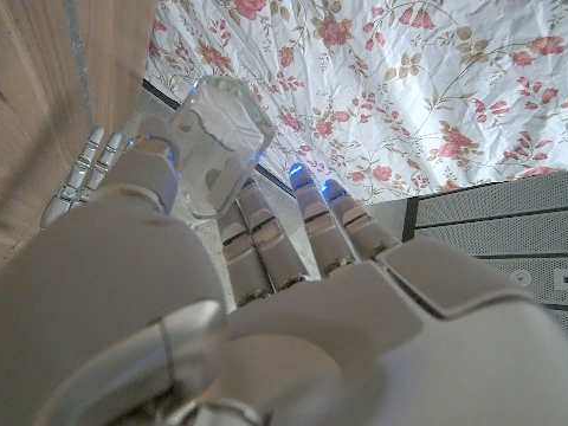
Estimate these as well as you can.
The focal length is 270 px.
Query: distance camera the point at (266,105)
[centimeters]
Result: 73.5 centimeters or so.
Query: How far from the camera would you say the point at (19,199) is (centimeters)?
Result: About 45.9 centimeters from the camera.
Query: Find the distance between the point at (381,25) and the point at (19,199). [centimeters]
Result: Just about 66.7 centimeters.
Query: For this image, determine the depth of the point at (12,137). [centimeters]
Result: 34.6 centimeters from the camera.
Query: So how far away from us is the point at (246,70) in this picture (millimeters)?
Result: It's about 651 millimeters away.
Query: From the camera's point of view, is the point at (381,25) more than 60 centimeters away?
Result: No
